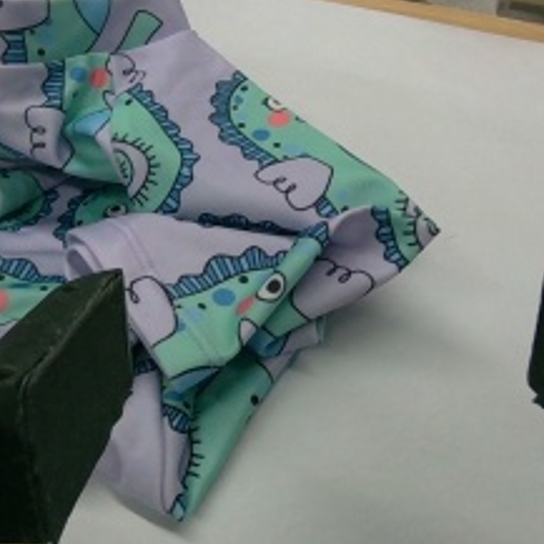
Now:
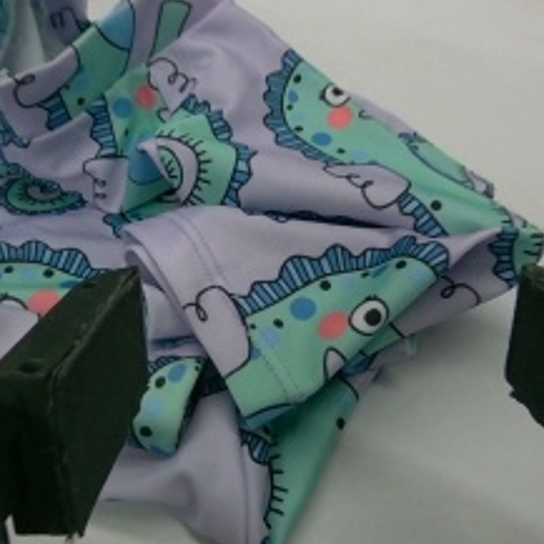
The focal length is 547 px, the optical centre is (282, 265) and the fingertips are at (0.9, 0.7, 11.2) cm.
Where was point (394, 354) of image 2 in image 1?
[304, 338]
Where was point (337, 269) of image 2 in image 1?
[253, 266]
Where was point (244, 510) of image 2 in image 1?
[160, 470]
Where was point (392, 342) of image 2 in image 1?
[299, 324]
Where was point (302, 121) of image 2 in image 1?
[245, 119]
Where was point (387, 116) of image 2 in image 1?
[320, 128]
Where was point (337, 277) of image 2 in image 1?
[253, 272]
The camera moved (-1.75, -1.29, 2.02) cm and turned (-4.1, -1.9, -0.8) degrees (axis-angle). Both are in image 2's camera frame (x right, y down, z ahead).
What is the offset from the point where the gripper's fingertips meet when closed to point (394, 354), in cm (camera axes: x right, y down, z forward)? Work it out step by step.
Match in image 1: (304, 338)
Lens distortion: small
With the camera's turn undone = (304, 338) rotated by (4.1, 1.9, 0.8) degrees = (321, 299)
Parallax in x = 321 - 394 = -73 px
Pixels from centre = 321 - 282 = 39 px
Depth = (focal length * move right - pixels from centre * move ahead) / parallax = (547 * (-1.75) - 39 * 2.02) / (-73) = (-957.25 - 78.78) / (-73) = -1036.03 / (-73) = 14.2 cm
Right of the camera = (x - centre x) * depth / focal length = (394 - 282) * 14.2 / 547 = 2.9 cm
Down from the camera = (y - centre y) * depth / focal length = (354 - 265) * 14.2 / 547 = 2.3 cm
From the fingertips = (right, down, depth) - fingertips = (2.9, 2.3, 14.2) - (0.9, 0.7, 11.2) = (2.0, 1.6, 3.0) cm
Would closing now pinch that exact spot? no
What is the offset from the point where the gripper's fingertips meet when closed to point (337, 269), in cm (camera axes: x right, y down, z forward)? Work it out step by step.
Match in image 1: (253, 266)
Lens distortion: small
With the camera's turn undone = (253, 266) rotated by (4.1, 1.9, 0.8) degrees = (271, 227)
Parallax in x = 271 - 337 = -66 px
Pixels from centre = 271 - 282 = -11 px
Depth = (focal length * move right - pixels from centre * move ahead) / parallax = (547 * (-1.75) - (-11) * 2.02) / (-66) = (-957.25 - (-22.22)) / (-66) = -935.03 / (-66) = 14.2 cm
Right of the camera = (x - centre x) * depth / focal length = (337 - 282) * 14.2 / 547 = 1.4 cm
Down from the camera = (y - centre y) * depth / focal length = (269 - 265) * 14.2 / 547 = 0.1 cm
From the fingertips = (right, down, depth) - fingertips = (1.4, 0.1, 14.2) - (0.9, 0.7, 11.2) = (0.5, -0.6, 3.0) cm
Would closing now pinch that exact spot? no
